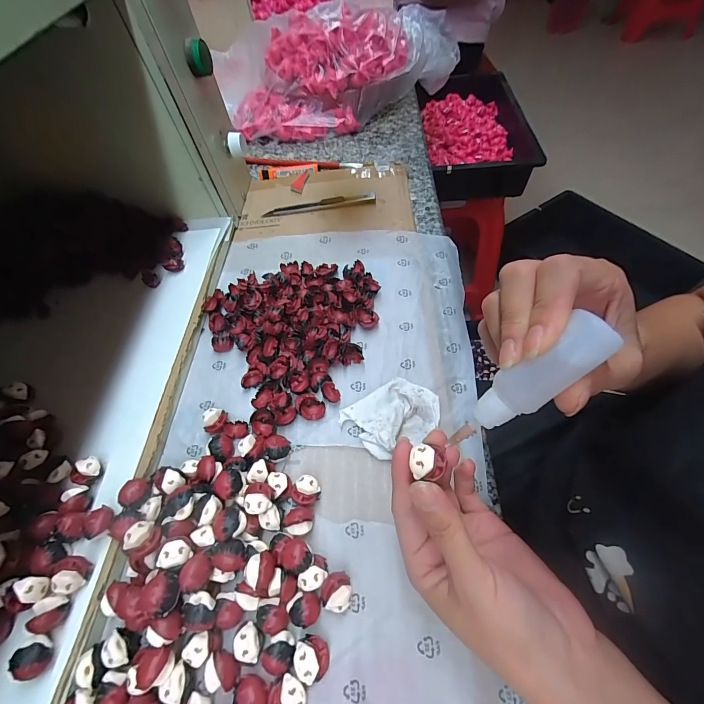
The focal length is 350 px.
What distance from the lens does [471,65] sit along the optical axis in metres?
1.03

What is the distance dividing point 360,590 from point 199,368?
0.22 metres

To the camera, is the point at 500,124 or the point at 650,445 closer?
the point at 650,445

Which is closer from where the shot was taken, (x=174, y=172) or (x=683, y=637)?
(x=683, y=637)

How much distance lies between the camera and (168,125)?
0.32 meters

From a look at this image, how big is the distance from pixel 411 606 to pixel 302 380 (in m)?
0.17

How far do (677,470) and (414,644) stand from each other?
184 mm

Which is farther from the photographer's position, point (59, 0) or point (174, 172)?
point (174, 172)

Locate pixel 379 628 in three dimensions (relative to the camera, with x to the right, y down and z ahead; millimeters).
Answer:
(16, 162, 206)

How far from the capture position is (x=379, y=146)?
0.50 metres

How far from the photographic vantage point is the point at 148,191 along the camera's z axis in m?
0.38

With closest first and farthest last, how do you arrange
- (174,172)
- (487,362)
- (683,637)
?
(683,637) → (174,172) → (487,362)

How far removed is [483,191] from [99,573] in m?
0.84

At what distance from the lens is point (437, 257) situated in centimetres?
37.3

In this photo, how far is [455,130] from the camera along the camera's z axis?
837 mm

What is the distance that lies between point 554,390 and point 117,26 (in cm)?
38.1

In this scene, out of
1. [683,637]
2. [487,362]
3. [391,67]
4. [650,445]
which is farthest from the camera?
[487,362]

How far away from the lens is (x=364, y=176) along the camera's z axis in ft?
1.47

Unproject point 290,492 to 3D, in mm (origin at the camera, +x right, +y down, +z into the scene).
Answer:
(-43, 98, 245)

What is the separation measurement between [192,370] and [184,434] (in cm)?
6.1

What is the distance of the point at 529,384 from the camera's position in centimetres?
15.4

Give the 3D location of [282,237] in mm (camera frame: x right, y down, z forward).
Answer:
(-78, -129, 396)

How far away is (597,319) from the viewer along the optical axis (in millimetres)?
141
